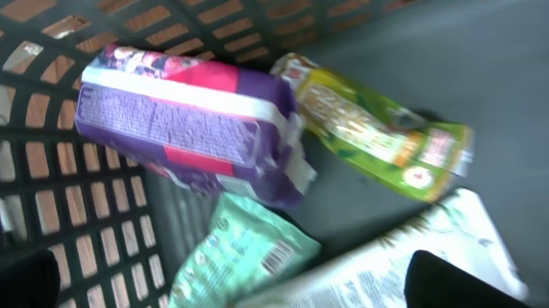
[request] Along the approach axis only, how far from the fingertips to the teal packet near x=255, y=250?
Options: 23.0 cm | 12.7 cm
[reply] 12.7 cm
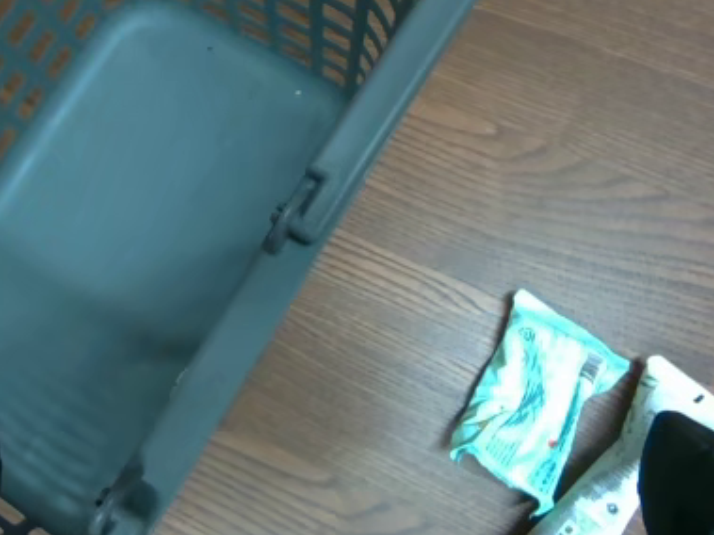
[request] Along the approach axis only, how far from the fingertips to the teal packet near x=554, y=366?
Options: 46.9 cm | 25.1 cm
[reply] 25.1 cm
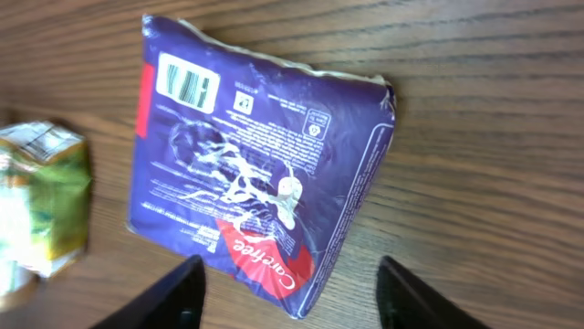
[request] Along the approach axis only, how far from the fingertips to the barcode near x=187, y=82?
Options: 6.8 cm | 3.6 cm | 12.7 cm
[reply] 6.8 cm
